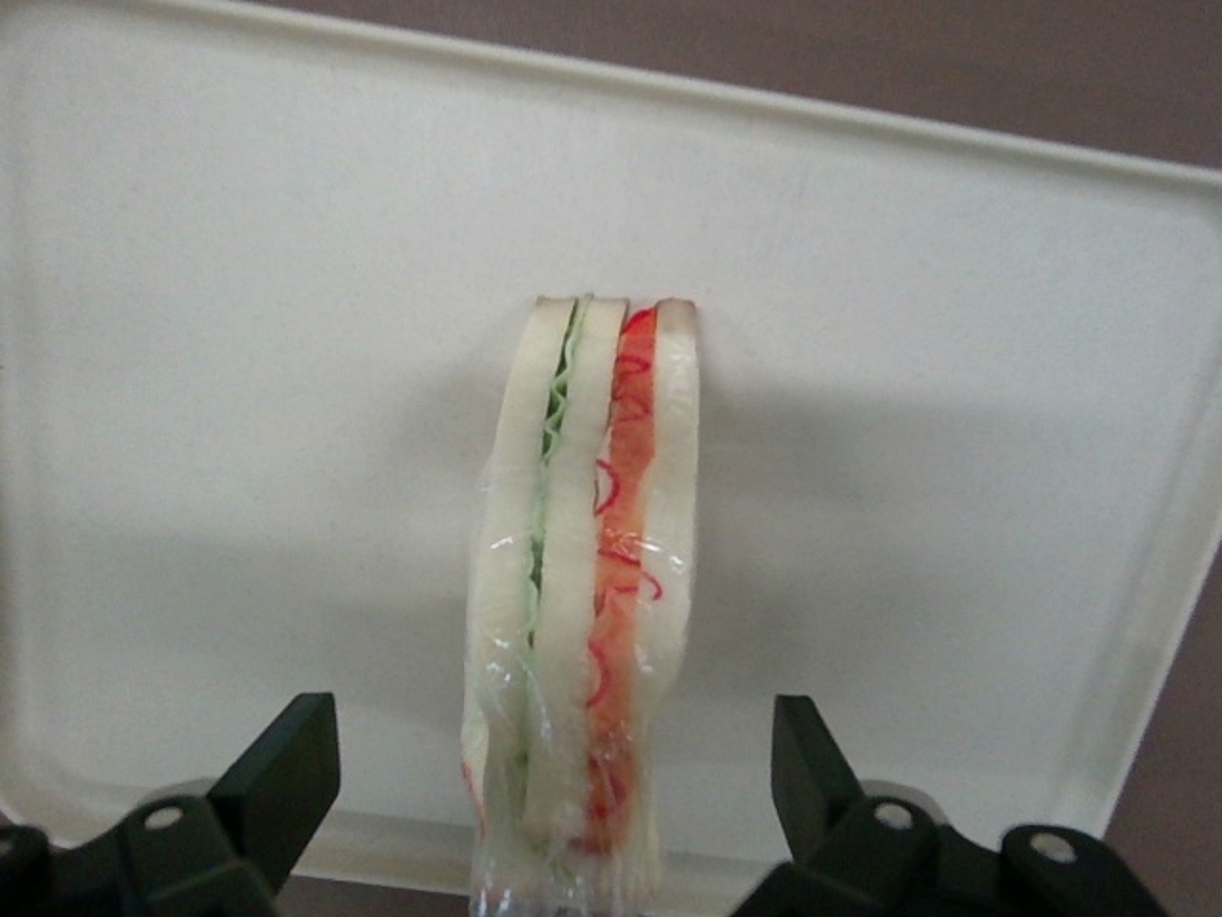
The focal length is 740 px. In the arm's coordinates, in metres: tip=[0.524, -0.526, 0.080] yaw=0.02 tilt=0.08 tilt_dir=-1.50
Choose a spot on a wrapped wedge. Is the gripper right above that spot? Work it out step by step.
Wrapped wedge: at (583, 631)
Where the gripper would land: (561, 705)
Offset right in the image: about 0.005 m
Offset up in the image: about 0.023 m
Image right, in the arm's axes = (cos(yaw), sin(yaw)) = (cos(0.02), sin(0.02)) = (1.000, 0.020)
Image up, in the arm's axes = (-sin(yaw), cos(yaw)) = (-0.020, 1.000)
Move = offset right * image right + offset up * image up = 0.005 * (1.000, 0.020) + 0.023 * (-0.020, 1.000) = (0.005, 0.023) m
Goal = tip + move = (0.524, -0.526) + (0.005, 0.023) = (0.529, -0.503) m
Distance to move = sqrt(0.005^2 + 0.023^2) = 0.024 m
Lined up (within 0.02 m)? 0.024 >= 0.02, so no
